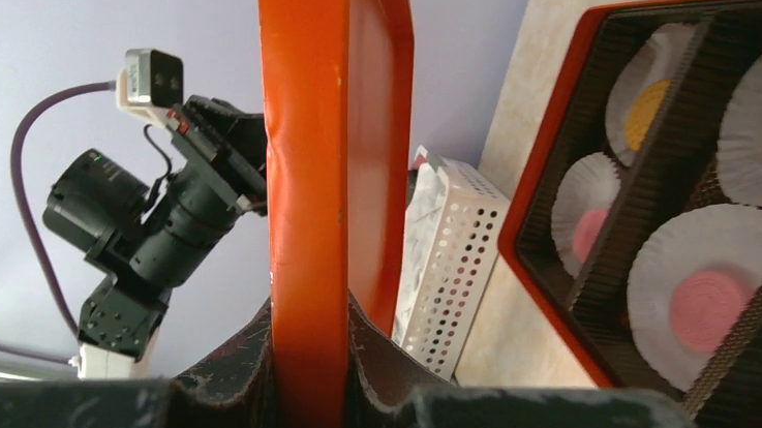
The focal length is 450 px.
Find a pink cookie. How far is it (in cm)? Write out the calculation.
Pixel: (710, 298)
Opposite edges: (681, 341), (726, 273)
Size in the image = √((726 - 681)² + (341 - 273)²) = 82 px
Physical size ≈ 4.5 cm
Distance from the camera = focal length · physical size / size in the image = 450 · 4.5 / 82 = 24.7 cm
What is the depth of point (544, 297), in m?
0.333
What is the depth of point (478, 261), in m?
0.525
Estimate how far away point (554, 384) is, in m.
0.372
